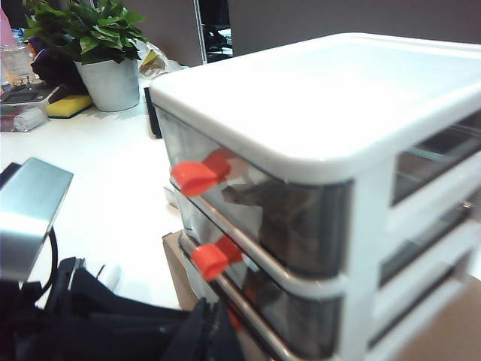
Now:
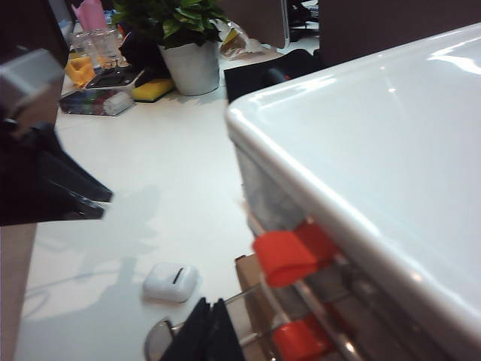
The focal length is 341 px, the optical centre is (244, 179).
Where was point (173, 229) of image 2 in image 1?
[95, 232]
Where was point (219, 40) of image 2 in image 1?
[138, 58]
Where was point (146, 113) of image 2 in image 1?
[62, 128]
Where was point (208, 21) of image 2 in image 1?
[127, 40]
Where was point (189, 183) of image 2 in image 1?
[110, 190]
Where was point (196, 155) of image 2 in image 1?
[117, 165]
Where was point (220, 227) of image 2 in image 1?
[143, 227]
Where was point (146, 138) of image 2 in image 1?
[62, 151]
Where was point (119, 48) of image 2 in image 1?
[31, 65]
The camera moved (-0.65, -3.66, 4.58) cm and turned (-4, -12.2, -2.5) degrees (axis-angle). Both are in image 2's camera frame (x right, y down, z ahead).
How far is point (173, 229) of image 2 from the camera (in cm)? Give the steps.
Same point in image 1: (95, 232)
Lens distortion: small
With the camera's turn undone = (95, 232) rotated by (4, 12.2, 2.5) degrees = (175, 201)
Shift in y = 201 - 229 = -28 px
Pixels from centre = 201 - 179 = 22 px
Depth = (focal length · move down - pixels from centre · move ahead) / shift = (341 · (-3.66) - 22 · 4.58) / (-28) = (-1248.06 - 100.76) / (-28) = -1348.82 / (-28) = 48.2 cm
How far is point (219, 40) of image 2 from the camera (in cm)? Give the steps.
Same point in image 1: (138, 58)
Lens distortion: small
With the camera's turn undone = (138, 58) rotated by (4, 12.2, 2.5) degrees = (218, 33)
Shift in y = 33 - 40 = -7 px, too small to triangulate
Depth ≈ 87.3 cm
